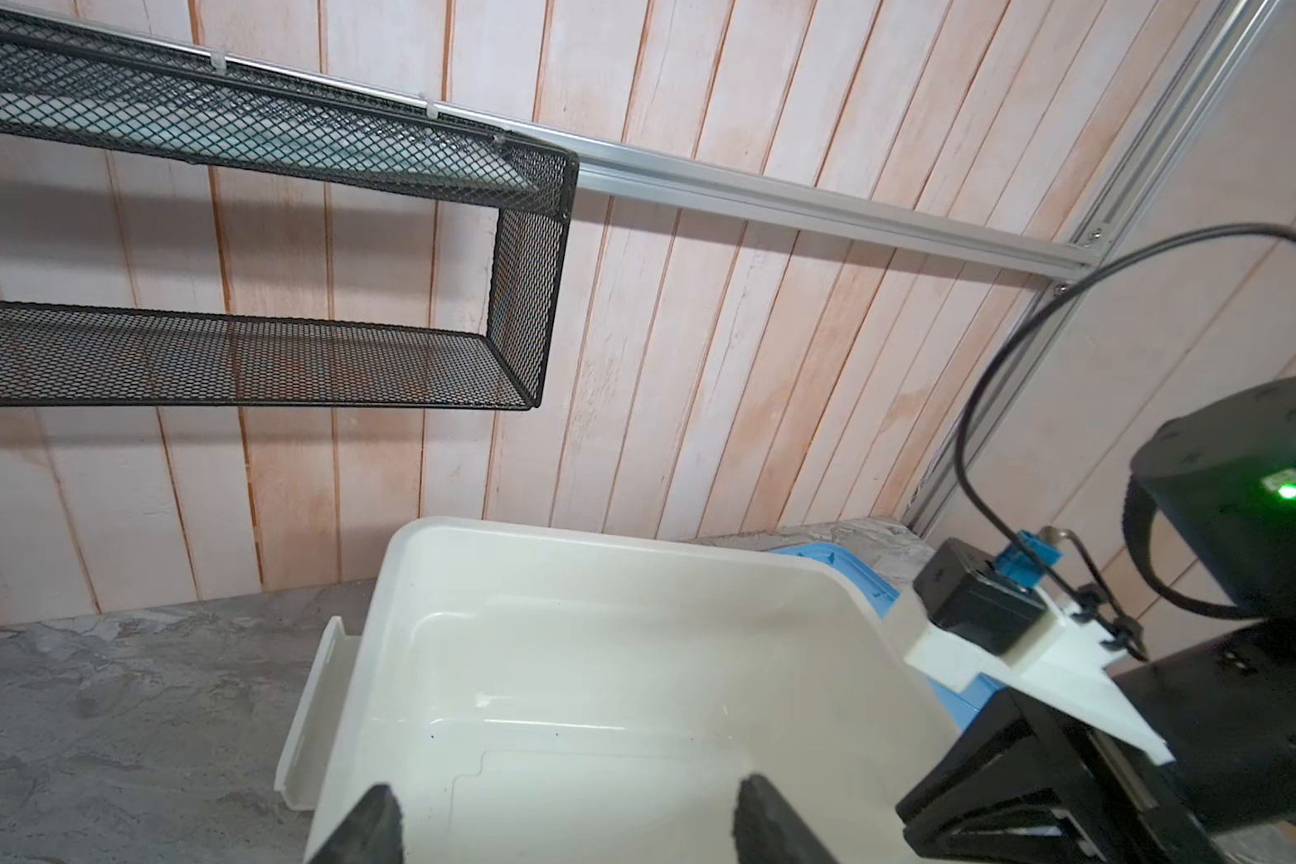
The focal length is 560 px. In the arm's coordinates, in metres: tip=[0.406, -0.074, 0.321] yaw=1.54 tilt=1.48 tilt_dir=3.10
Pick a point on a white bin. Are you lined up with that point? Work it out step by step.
White bin: pixel (568, 684)
Spot straight below the gripper: below the image
Error right in the image ≈ 0.045 m
Error up in the image ≈ 0.229 m
Image right, in the arm's axes = (cos(yaw), sin(yaw)) = (cos(1.54), sin(1.54)) = (0.031, 1.000)
Image up, in the arm's axes = (-sin(yaw), cos(yaw)) = (-1.000, 0.031)
Move = error right × image right + error up × image up = 0.045 × (0.031, 1.000) + 0.229 × (-1.000, 0.031) = (-0.228, 0.052) m
Target = tip + move = (0.406, -0.074) + (-0.228, 0.052) = (0.178, -0.022) m
Length of the move = √((-0.228)² + 0.052²) = 0.234 m
Lined up (within 0.02 m)? 0.234 ≥ 0.02, so no
